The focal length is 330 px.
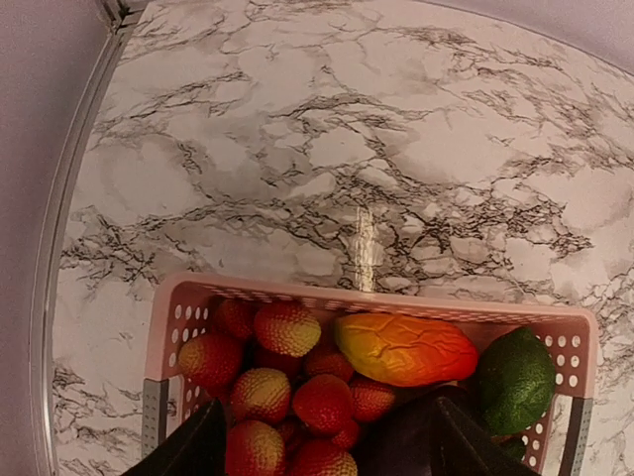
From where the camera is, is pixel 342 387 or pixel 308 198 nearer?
pixel 342 387

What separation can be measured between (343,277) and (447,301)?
0.10m

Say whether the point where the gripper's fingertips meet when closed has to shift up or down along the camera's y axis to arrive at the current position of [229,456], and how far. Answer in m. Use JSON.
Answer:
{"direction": "down", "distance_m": 0.056}

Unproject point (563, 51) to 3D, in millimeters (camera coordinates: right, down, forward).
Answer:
(357, -288, 352)

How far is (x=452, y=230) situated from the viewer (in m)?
0.28

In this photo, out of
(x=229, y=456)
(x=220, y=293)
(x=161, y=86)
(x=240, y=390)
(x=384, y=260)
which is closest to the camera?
(x=229, y=456)

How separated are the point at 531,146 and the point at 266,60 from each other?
0.30 meters

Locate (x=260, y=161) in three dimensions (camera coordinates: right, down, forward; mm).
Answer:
(-56, -73, 285)

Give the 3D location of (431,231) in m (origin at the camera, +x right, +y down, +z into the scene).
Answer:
(0.093, -0.011, 0.277)

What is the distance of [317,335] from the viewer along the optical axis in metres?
0.19

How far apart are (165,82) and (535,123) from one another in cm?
41.2

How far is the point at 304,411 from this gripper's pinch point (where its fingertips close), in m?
0.09

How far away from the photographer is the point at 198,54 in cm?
31.2

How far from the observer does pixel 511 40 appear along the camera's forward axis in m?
0.34

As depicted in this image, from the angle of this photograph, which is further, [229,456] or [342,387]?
[342,387]

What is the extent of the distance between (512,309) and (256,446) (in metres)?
0.17

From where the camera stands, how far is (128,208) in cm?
27.0

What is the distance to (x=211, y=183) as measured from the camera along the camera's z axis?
0.913 ft

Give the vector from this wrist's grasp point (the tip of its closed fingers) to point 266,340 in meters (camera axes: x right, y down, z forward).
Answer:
(-0.034, 0.003, 0.096)

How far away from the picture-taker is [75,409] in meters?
0.23

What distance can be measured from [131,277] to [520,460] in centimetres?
36.7

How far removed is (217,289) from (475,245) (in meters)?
0.22

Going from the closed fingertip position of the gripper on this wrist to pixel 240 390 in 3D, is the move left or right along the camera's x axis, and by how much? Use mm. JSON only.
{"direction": "left", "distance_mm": 49}

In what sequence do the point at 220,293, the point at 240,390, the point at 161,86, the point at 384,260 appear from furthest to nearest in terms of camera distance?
the point at 161,86
the point at 384,260
the point at 220,293
the point at 240,390

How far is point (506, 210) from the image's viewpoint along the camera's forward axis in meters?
0.28

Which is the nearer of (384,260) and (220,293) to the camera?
(220,293)

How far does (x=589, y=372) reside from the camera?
0.17 metres
